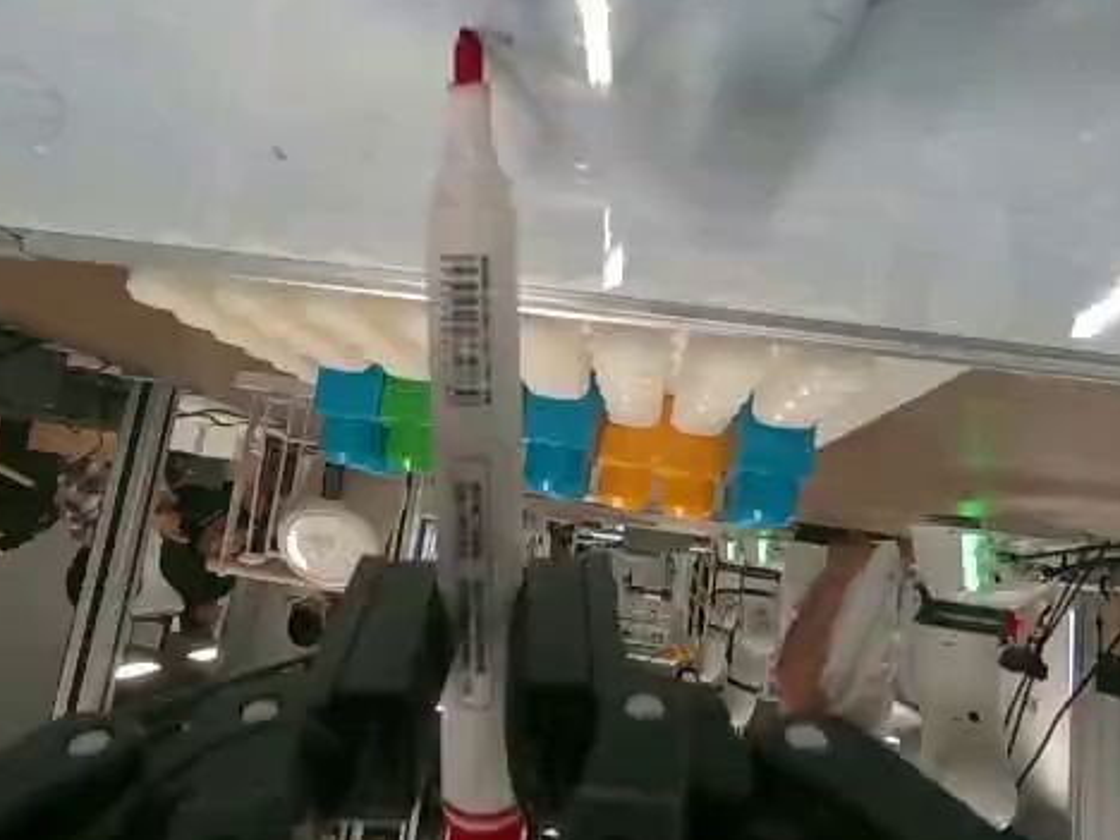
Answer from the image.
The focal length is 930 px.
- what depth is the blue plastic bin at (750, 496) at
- 395 mm
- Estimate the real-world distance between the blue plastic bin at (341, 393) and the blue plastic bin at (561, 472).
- 104 mm
